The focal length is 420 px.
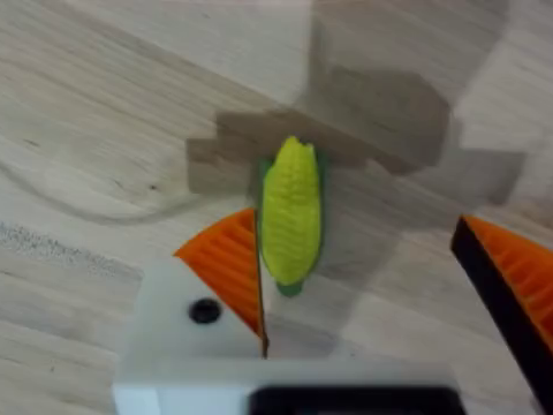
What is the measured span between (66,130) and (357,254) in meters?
0.185

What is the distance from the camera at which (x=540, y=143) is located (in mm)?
229

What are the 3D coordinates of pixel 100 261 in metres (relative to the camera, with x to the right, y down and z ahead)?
(-0.114, 0.035, 0.268)

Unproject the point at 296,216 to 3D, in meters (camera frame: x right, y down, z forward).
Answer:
(0.010, 0.005, 0.218)

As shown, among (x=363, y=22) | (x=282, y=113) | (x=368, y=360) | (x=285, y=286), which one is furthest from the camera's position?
(x=368, y=360)

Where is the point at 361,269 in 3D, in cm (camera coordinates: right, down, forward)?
(5.5, 4.0, 27.4)

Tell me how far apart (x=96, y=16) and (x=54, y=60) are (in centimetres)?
3.1

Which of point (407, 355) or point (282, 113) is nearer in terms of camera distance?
point (282, 113)

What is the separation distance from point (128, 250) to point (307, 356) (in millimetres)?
156

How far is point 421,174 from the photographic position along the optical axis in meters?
0.238

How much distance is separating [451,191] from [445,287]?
2.91 inches

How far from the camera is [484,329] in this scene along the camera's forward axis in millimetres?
304

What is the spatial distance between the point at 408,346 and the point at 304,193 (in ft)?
0.556

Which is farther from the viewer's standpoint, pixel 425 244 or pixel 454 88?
pixel 425 244

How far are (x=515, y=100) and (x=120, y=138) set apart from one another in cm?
20.6

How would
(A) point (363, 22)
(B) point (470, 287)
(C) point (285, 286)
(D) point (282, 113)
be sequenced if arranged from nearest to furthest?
1. (A) point (363, 22)
2. (D) point (282, 113)
3. (C) point (285, 286)
4. (B) point (470, 287)

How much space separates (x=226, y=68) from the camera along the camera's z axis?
0.676ft

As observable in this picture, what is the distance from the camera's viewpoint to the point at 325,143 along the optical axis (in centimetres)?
22.7

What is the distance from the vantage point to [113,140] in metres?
0.225

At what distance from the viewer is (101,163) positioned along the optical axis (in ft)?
0.760

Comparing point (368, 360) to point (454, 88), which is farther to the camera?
point (368, 360)

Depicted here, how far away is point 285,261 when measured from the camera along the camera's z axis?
23.2 cm

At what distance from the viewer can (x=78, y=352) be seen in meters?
0.316
